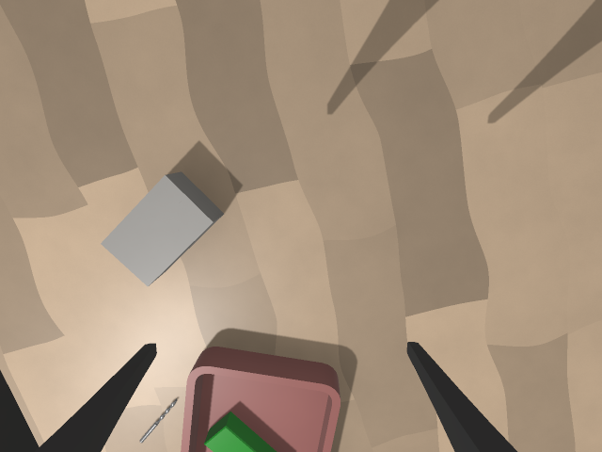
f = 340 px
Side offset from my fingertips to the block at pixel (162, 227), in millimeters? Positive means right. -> -85
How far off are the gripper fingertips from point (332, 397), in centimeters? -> 15.2
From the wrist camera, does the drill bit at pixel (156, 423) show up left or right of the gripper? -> left
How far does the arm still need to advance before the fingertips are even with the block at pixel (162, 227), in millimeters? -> 105
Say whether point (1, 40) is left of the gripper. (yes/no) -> Yes
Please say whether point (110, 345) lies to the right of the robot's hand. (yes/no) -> No
